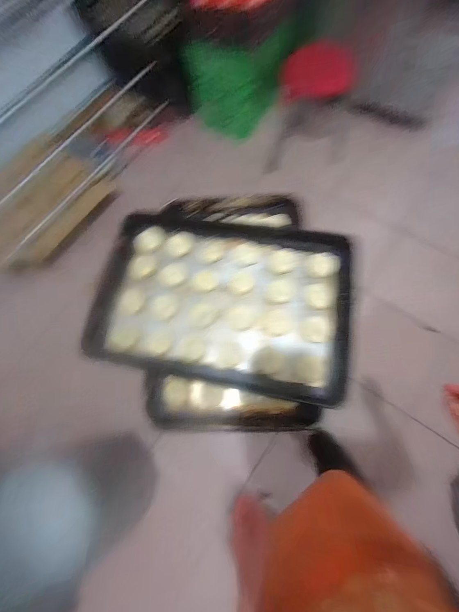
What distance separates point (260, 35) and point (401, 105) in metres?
0.839

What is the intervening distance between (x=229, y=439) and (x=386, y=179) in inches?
70.52

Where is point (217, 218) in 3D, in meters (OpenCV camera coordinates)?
(-0.037, -0.261, 0.767)

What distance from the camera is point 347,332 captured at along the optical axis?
0.568 metres

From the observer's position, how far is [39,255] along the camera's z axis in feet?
4.357

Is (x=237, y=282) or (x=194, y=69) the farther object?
(x=194, y=69)

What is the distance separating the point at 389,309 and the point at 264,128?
1317 millimetres

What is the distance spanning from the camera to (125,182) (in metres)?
1.636

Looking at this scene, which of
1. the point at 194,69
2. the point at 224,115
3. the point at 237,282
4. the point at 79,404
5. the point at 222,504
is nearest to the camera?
the point at 237,282

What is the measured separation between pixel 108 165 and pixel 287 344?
1639mm

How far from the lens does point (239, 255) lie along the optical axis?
670 mm

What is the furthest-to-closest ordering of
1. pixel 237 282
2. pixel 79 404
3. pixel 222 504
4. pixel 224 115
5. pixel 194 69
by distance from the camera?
pixel 224 115
pixel 194 69
pixel 79 404
pixel 222 504
pixel 237 282

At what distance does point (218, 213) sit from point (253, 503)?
1.120 meters

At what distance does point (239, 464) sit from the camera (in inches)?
43.43

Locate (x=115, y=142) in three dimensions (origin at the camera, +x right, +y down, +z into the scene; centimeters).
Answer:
(-69.8, -100.2, 157.5)

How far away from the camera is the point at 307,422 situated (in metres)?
0.575

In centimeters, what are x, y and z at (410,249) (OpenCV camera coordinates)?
(125.4, -39.1, 178.4)

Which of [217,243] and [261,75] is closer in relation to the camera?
[217,243]

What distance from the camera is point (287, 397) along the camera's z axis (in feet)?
1.891

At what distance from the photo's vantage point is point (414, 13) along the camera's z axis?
115.4 cm

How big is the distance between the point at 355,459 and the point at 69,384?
56.30 inches

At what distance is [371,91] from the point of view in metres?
1.413

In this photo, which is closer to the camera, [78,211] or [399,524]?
[399,524]
